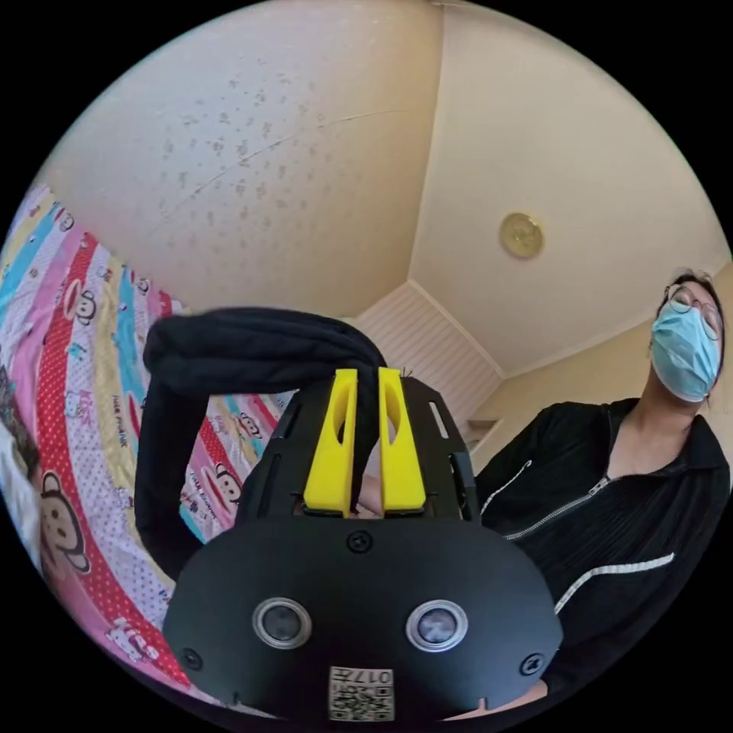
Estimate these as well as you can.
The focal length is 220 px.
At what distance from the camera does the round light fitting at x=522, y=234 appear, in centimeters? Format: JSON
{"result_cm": 136.4}

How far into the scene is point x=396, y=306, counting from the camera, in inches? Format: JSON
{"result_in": 138.6}

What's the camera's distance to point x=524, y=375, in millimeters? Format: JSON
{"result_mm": 2662}

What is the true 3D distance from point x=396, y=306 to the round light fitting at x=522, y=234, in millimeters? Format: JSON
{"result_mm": 2330}

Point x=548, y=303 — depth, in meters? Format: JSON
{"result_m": 1.647}

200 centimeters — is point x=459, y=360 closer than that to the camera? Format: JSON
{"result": false}

